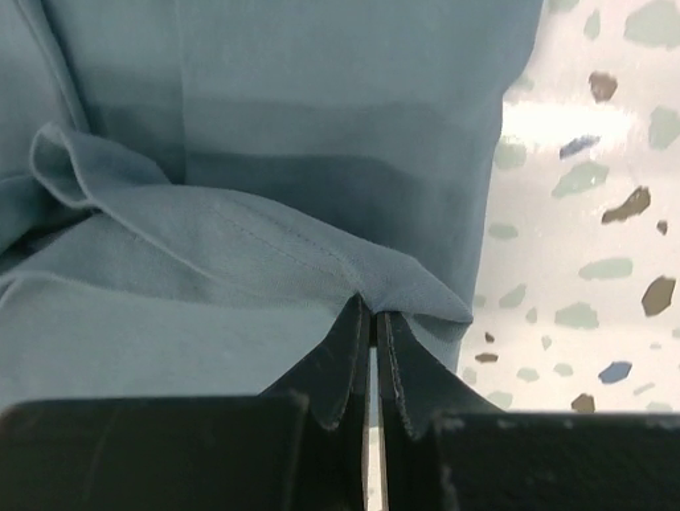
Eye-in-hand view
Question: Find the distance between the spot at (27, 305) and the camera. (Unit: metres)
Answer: 0.204

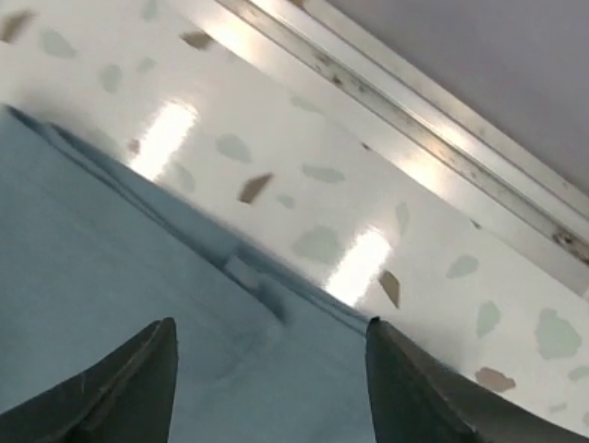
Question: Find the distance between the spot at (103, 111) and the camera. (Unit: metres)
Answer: 0.250

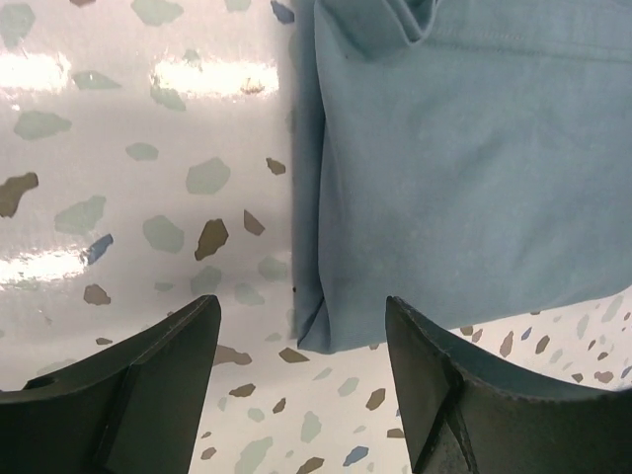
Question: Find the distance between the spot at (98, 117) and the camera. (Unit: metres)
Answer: 0.143

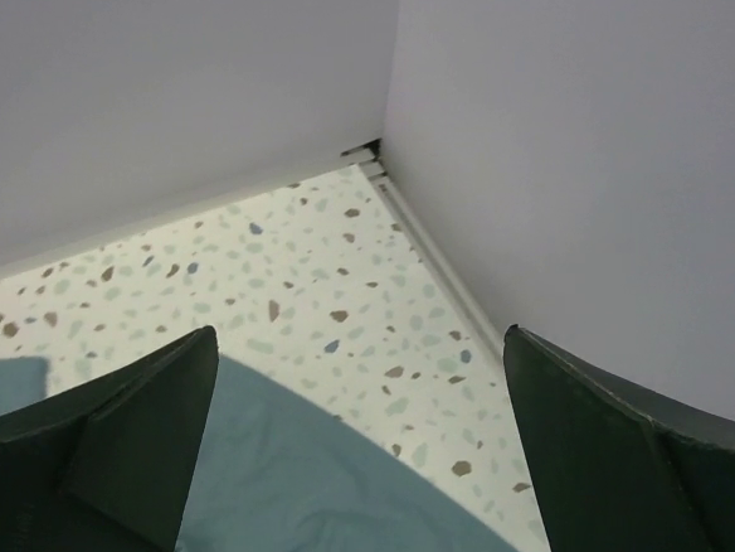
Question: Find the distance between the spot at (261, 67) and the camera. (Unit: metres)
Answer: 0.540

